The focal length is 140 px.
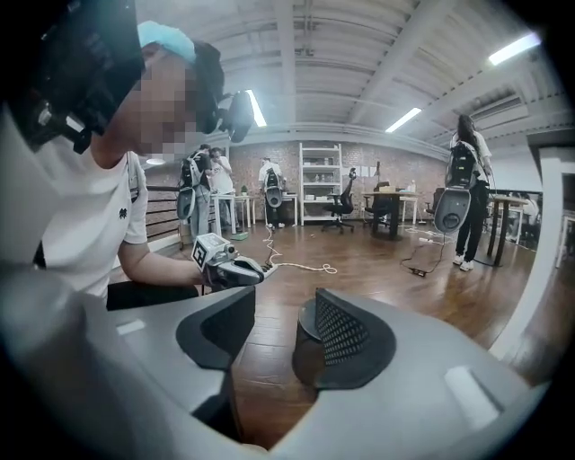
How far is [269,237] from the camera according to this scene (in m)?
2.17

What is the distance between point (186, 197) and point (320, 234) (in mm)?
2083

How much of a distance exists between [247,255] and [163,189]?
69.97 inches

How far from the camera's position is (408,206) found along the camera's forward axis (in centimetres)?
325.8

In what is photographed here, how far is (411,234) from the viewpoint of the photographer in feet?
6.42

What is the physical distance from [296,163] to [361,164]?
1831 millimetres

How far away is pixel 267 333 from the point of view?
1.717 feet

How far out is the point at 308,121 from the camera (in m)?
3.01

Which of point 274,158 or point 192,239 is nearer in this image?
point 192,239

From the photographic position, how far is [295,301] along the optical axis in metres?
0.74

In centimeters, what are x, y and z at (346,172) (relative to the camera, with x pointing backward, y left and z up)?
(-335.4, -155.6, 143.3)

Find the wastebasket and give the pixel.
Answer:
(306,351)

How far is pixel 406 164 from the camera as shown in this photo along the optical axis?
3.25 m

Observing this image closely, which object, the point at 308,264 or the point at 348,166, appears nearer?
the point at 308,264

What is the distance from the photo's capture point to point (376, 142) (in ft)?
10.45

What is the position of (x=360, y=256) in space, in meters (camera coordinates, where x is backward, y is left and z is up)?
(-1.328, -0.769, -0.333)

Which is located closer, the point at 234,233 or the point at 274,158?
the point at 234,233

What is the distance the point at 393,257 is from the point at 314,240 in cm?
107.1
